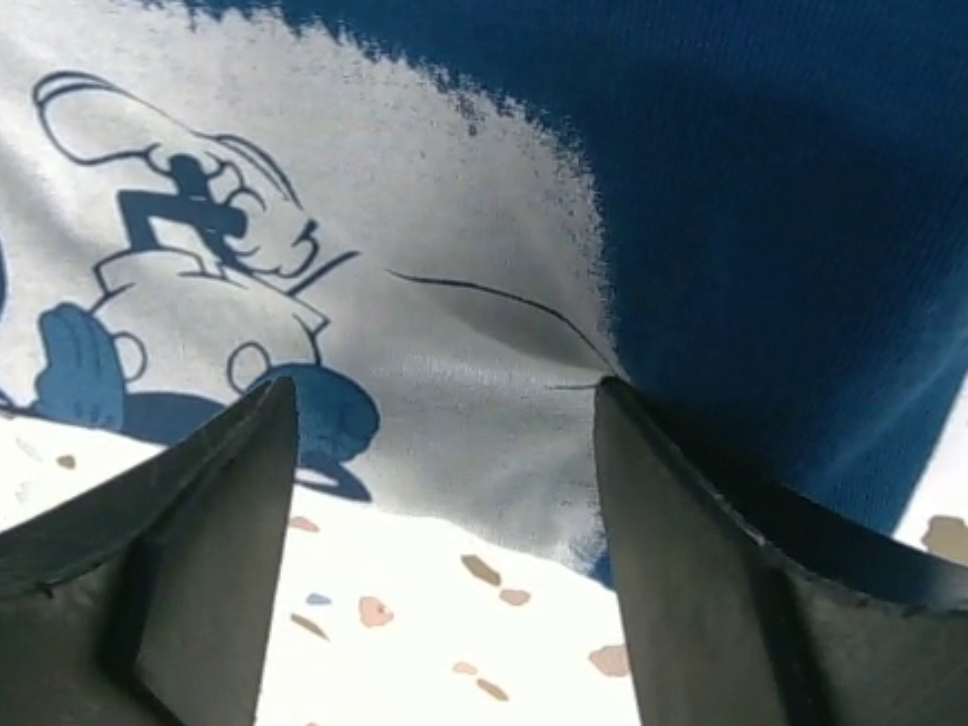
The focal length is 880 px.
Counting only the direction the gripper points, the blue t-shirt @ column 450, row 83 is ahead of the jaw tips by 1.8 centimeters.
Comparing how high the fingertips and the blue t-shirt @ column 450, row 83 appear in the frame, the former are lower.
